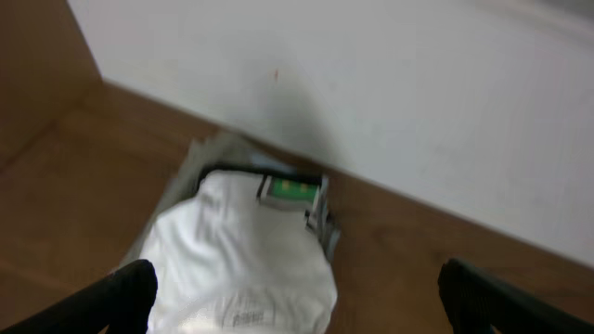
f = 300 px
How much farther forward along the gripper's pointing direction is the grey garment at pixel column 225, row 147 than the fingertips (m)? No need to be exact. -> 0.39
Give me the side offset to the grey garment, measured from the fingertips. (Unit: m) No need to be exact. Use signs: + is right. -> -0.12
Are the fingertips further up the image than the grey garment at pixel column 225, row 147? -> no
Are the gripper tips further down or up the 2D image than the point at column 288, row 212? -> down
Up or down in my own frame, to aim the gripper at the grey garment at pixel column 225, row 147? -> down
